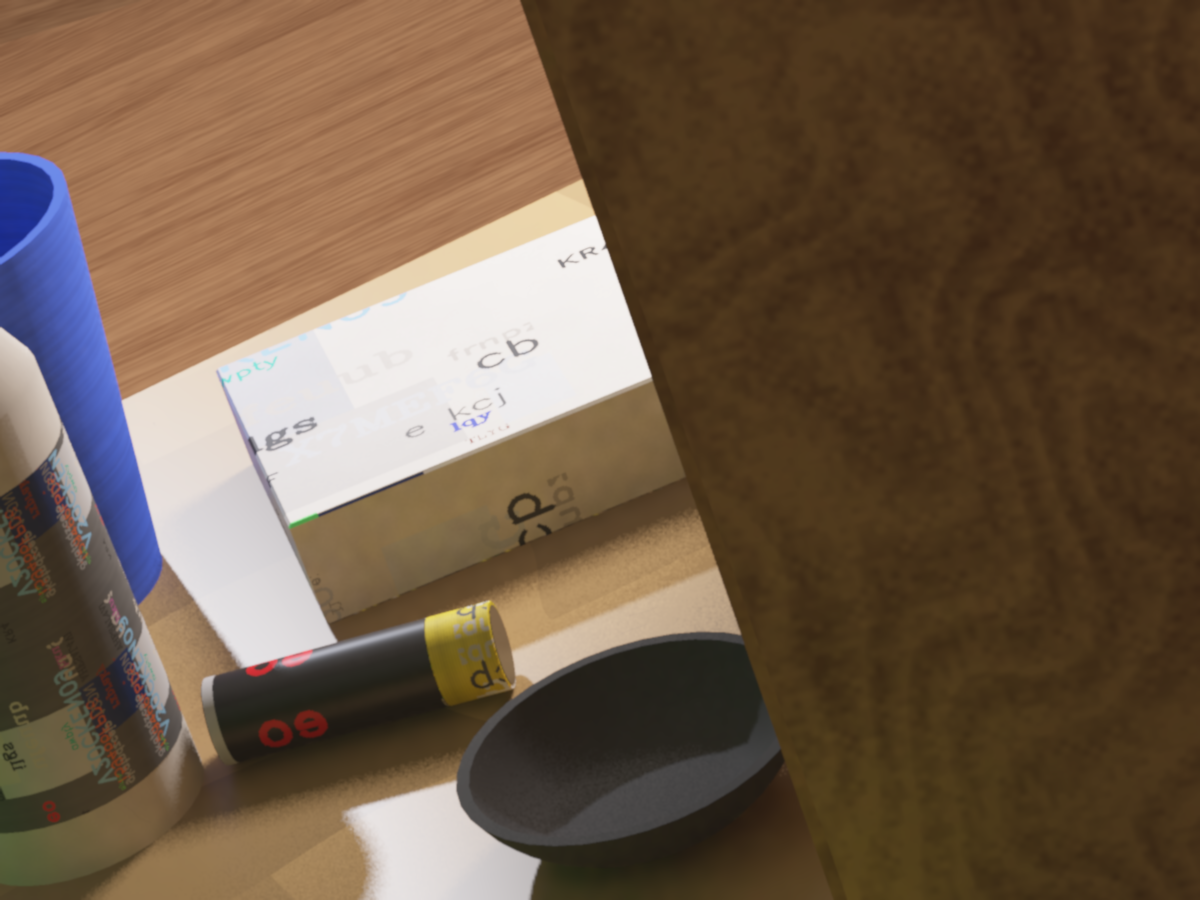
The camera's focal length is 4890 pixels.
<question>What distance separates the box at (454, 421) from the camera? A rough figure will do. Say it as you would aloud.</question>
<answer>One thousand one hundred eighty-seven millimetres.</answer>
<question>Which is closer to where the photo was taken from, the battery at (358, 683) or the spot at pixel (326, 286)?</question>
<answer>The battery at (358, 683).</answer>
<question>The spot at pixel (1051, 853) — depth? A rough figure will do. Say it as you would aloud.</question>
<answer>Eight hundred ninety-five millimetres.</answer>
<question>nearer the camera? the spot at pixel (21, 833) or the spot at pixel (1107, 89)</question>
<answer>The spot at pixel (1107, 89).</answer>
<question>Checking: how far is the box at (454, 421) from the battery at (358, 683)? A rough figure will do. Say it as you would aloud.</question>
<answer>Ninety-four millimetres.</answer>
